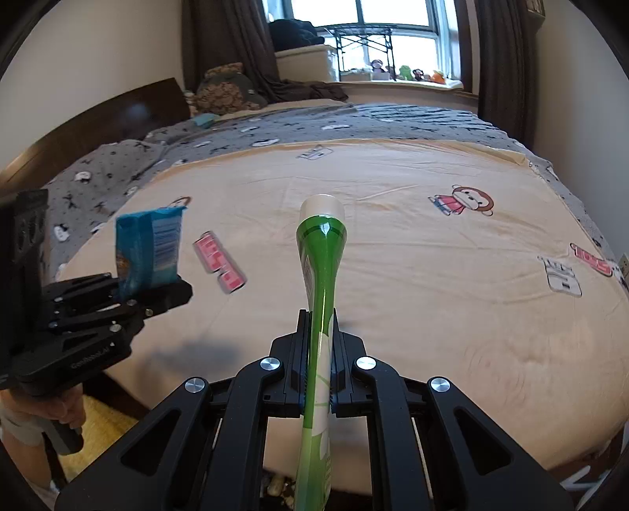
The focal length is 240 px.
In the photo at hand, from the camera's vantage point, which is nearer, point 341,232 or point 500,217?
point 341,232

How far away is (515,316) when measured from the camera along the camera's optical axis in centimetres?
17.4

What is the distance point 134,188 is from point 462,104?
74.67 inches

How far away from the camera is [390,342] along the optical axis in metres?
0.189

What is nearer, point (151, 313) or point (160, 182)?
point (151, 313)

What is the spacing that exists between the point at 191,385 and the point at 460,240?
308mm

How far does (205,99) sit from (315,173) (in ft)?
5.187

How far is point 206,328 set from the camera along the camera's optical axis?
226 millimetres

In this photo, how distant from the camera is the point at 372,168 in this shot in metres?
0.437

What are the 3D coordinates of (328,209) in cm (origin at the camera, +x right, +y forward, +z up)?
(0.7, 12.2, 2.5)

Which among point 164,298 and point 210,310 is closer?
point 164,298

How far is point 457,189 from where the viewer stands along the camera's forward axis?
1.161ft

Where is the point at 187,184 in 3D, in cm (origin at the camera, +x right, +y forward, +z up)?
(-33.5, 56.0, 19.6)

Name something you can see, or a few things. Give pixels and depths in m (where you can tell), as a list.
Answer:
- dark headboard [98,126]
- white cap [322,207]: 0.123 m
- grey blanket [275,134]: 0.742 m

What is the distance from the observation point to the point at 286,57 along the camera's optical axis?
50.27 inches

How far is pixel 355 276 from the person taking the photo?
251mm

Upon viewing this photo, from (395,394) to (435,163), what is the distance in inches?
19.80

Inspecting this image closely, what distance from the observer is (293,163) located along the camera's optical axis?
0.510 m
